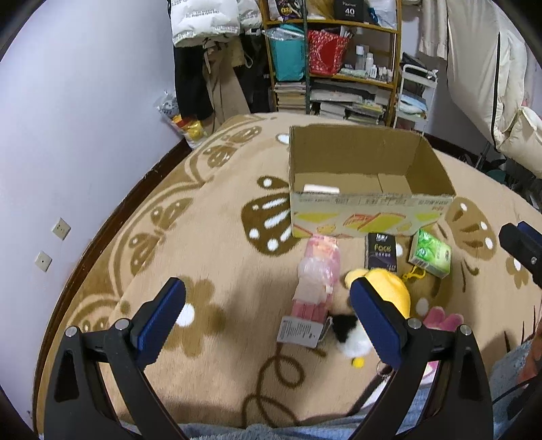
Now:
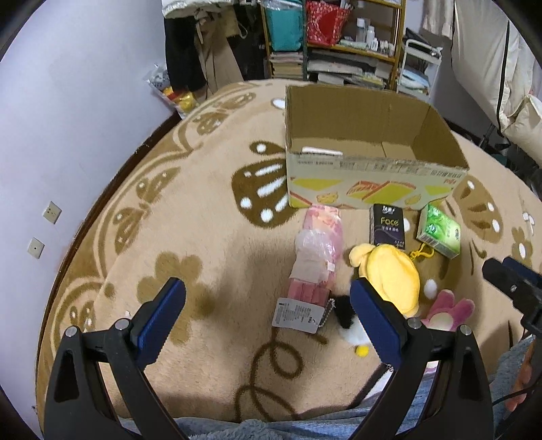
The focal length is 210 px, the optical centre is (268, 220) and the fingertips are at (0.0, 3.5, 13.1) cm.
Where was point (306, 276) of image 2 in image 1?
[307, 298]
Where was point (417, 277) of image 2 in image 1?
[408, 297]
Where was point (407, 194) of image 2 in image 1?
[398, 222]
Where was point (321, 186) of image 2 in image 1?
[321, 219]
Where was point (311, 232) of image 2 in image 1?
[311, 259]
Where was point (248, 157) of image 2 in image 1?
[255, 192]
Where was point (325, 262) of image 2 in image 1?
[324, 286]
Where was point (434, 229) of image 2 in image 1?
[424, 252]
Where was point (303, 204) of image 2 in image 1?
[304, 234]
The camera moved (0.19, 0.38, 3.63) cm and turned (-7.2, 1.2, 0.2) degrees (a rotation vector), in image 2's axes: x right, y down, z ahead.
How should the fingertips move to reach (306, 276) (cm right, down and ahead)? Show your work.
In image 1: (307, 298)
Lens distortion: small
Without the rotation = (307, 298) rotated by (7.2, -1.2, -0.2) degrees = (301, 269)
Shift in y = 269 - 276 = -7 px, too small to triangulate
Depth by eye ~ 21.8 cm
Right of the camera ~ 4.2 cm
Down from the camera ~ 6.1 cm
Offset = (right, down, depth) - fingertips = (4.2, 6.1, 21.8) - (0.0, 3.5, 13.1) = (4.2, 2.6, 8.7) cm
Is that point where the fingertips would close? no
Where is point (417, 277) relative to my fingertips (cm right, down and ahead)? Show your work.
In image 1: (408, 297)
Lens distortion: too large to triangulate
Depth by eye ~ 19.6 cm
Right of the camera ~ 17.9 cm
Down from the camera ~ 6.8 cm
Offset = (right, down, depth) - fingertips = (17.9, 6.8, 19.6) - (0.0, 3.5, 13.1) = (17.9, 3.3, 6.5) cm
Is that point where the fingertips would close? no
